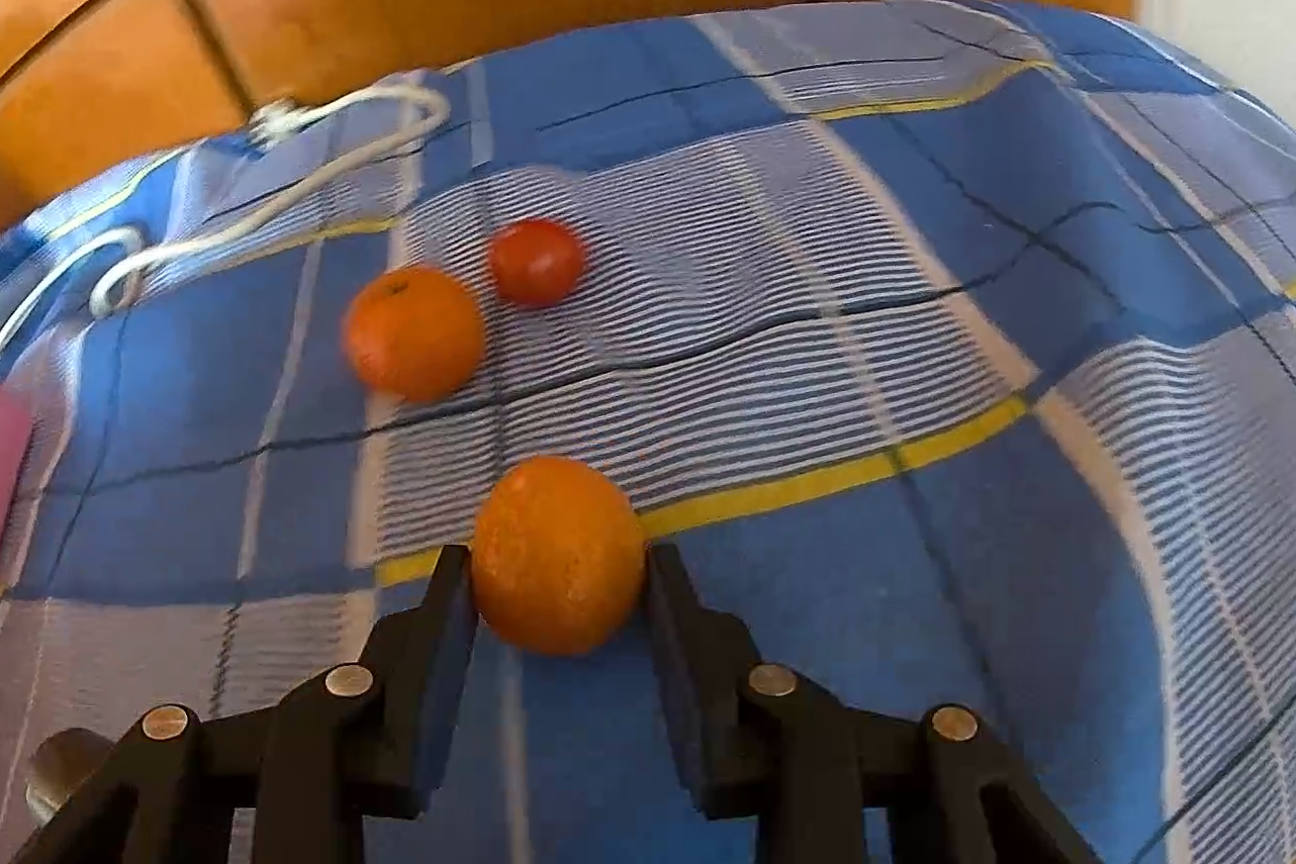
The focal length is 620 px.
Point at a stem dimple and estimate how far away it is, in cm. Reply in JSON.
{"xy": [401, 284], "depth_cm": 16.4}
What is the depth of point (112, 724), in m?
0.125
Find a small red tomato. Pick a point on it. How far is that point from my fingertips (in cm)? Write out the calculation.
Where the fingertips would meet: at (562, 566), depth ≈ 12.9 cm
Small red tomato: at (537, 263), depth ≈ 17.8 cm
Forward = object depth - fingertip depth = 17.8 - 12.9 = 4.9 cm
Right of the fingertips ≈ -0.7 cm
Down from the fingertips ≈ -7.5 cm
Distance = √(forward² + right² + down²) = √(4.9² + (-0.7)² + (-7.5)²) = 9.0 cm
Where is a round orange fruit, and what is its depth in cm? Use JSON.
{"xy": [557, 556], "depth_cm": 10.6}
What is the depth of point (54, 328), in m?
0.256
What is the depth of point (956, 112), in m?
0.206
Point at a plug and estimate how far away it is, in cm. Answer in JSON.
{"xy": [275, 122], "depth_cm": 34.1}
